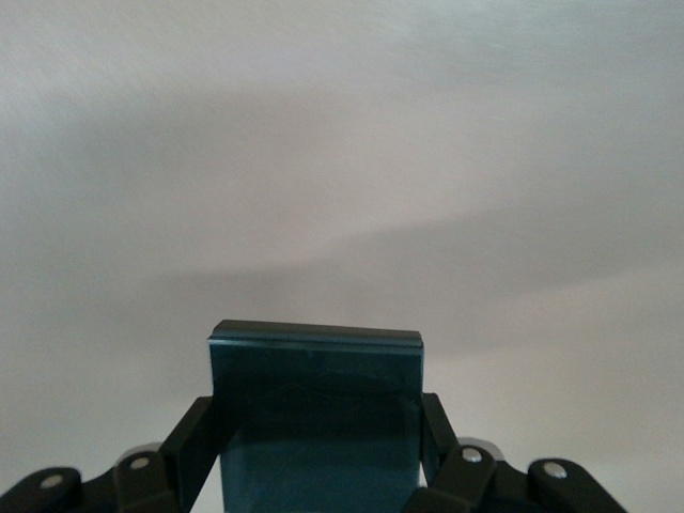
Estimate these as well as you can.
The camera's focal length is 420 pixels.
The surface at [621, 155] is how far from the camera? ~21.3 centimetres
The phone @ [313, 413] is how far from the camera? ~13.5 centimetres
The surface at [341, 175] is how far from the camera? ~20.7 centimetres
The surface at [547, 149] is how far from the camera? ~20.9 centimetres
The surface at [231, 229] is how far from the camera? ~21.5 centimetres
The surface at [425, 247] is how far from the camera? ~22.8 centimetres
